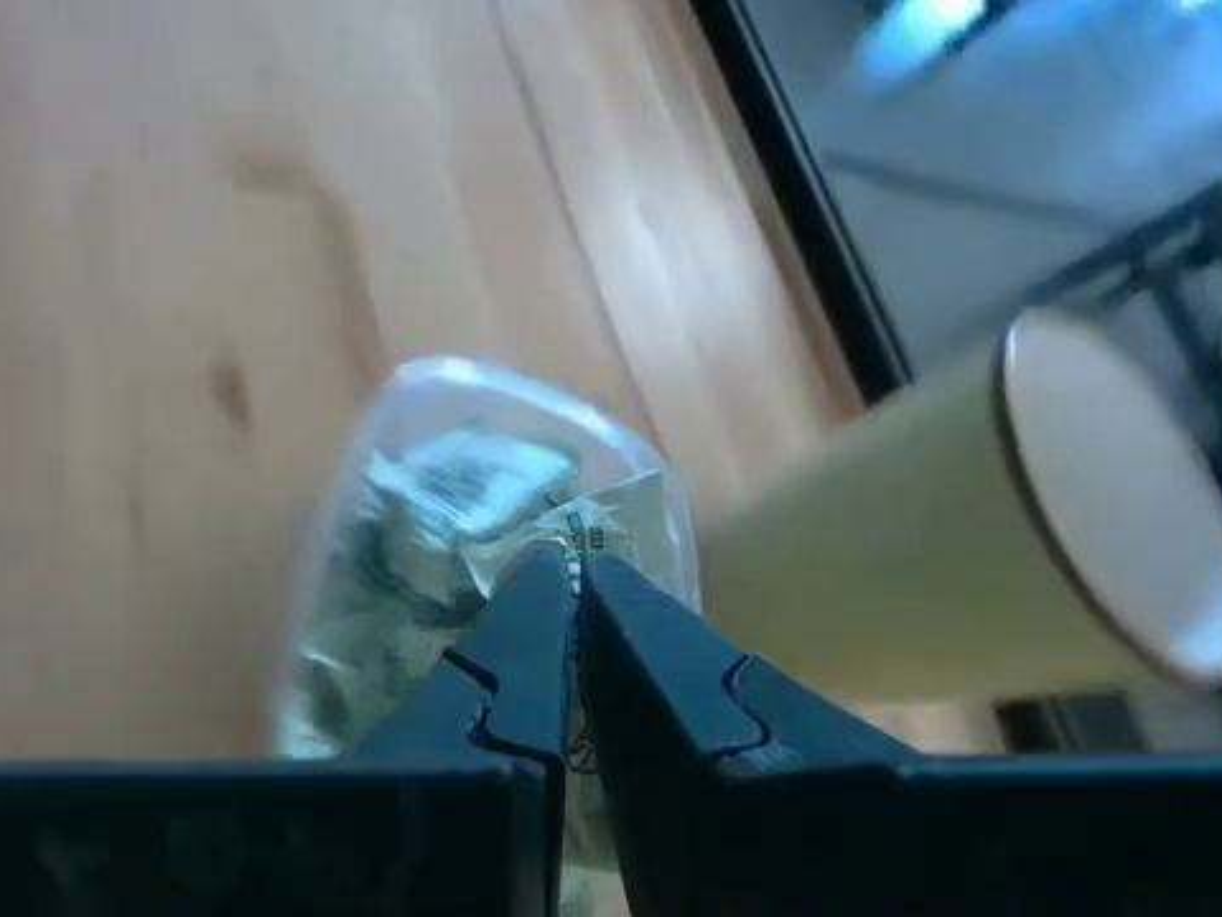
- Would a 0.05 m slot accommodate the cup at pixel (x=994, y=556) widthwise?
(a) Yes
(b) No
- (b) No
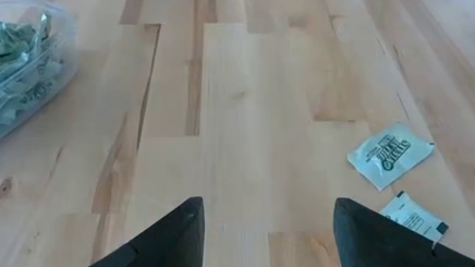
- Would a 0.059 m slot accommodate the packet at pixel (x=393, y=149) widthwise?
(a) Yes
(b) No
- (a) Yes
